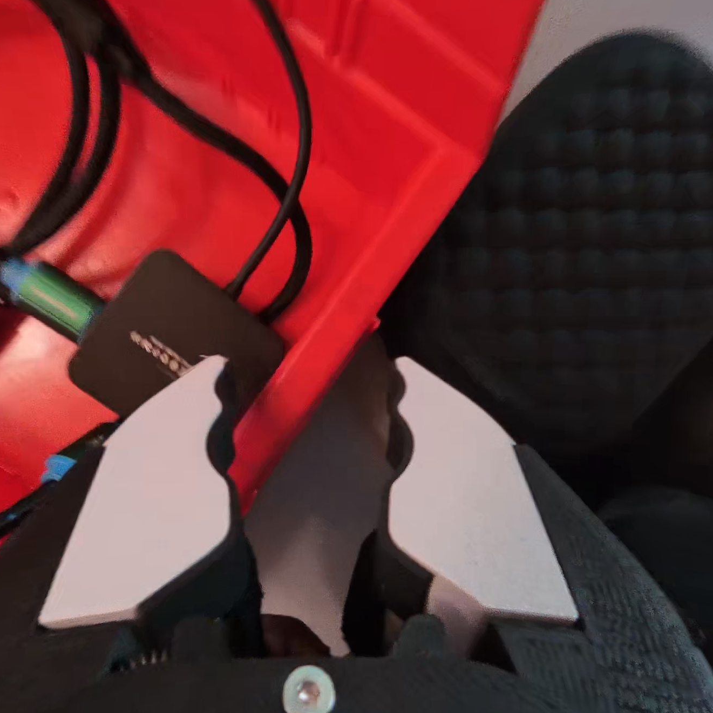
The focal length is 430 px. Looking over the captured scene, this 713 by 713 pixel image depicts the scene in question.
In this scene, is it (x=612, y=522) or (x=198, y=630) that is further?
(x=612, y=522)

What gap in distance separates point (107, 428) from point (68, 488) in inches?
3.23

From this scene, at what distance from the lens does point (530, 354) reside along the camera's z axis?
0.186 metres

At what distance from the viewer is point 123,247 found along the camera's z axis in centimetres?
17.6

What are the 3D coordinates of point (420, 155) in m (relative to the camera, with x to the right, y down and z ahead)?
(0.020, -0.066, 0.155)

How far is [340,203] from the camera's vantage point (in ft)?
0.628

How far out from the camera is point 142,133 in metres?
0.182

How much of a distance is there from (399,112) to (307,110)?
2.9 centimetres

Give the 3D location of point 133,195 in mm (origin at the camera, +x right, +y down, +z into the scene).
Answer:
(-93, -66, 179)

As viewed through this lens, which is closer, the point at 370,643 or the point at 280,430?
the point at 280,430

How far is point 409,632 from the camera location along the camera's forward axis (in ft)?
0.185

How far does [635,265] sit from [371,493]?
0.145 metres

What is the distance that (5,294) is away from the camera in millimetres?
148

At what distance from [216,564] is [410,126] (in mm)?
140

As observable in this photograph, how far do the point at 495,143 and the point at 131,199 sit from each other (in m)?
0.151

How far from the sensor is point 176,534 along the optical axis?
0.221 feet

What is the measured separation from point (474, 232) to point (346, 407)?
0.292 feet

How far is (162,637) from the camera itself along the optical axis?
0.193ft

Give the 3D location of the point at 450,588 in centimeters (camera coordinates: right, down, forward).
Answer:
(1.4, 3.5, 6.3)

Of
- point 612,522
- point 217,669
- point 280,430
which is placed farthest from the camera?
point 612,522

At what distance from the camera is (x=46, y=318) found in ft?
0.486

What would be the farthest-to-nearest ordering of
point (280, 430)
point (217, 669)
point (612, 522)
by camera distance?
point (612, 522) → point (280, 430) → point (217, 669)
